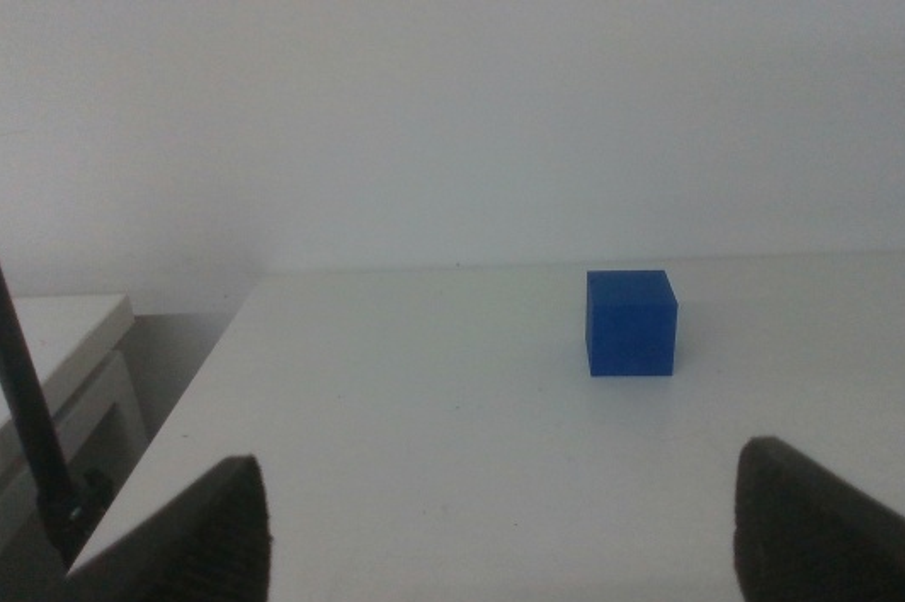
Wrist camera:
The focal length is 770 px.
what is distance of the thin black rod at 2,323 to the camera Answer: approx. 17.3 in
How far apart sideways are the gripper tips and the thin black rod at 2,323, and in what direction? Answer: left 10.9 in
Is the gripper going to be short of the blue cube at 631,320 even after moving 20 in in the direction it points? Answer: no
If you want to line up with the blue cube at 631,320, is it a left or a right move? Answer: right
